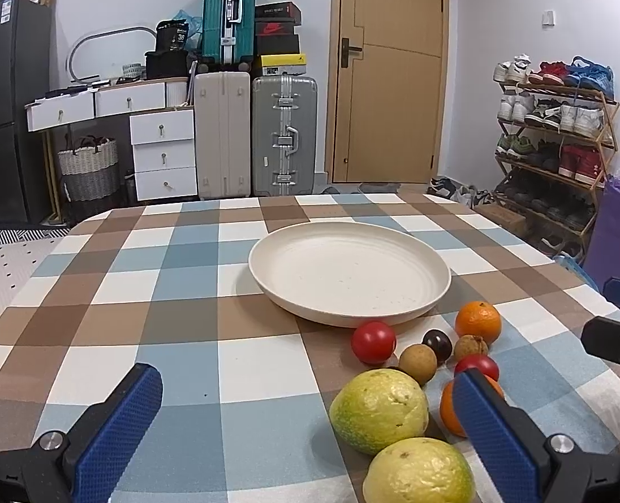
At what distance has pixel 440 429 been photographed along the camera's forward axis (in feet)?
0.719

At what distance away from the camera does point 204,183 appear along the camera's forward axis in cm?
217.4

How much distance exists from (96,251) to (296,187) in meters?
1.834

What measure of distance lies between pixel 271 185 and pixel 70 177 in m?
1.402

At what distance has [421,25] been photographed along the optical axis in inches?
95.88

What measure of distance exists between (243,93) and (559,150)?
1.954m

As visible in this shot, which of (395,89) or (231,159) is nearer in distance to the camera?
(231,159)

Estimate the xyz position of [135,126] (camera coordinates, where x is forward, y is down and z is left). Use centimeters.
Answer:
(192.4, -80.8, 110.6)

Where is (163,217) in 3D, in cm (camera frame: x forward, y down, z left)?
(61.2, -6.6, 27.5)

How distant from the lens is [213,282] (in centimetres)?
41.0

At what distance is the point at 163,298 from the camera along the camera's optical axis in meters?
0.370

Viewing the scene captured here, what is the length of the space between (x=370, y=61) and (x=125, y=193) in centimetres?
215.0

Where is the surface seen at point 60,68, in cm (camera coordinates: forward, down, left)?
(185.5, -141.5, 186.7)

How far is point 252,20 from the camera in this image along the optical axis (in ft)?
6.114

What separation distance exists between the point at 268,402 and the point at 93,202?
2327 mm

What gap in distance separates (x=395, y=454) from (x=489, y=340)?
7.55 inches

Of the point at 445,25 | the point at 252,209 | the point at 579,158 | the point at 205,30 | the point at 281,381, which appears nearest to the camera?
the point at 281,381

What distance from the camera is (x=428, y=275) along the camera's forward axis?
0.420 m

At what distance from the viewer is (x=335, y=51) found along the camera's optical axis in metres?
2.440

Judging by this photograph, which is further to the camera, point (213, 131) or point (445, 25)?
point (445, 25)

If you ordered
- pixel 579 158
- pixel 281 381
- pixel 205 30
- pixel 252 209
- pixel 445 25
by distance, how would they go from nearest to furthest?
pixel 281 381 < pixel 252 209 < pixel 579 158 < pixel 205 30 < pixel 445 25

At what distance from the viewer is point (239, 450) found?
207 millimetres

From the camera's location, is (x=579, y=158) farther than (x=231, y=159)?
No
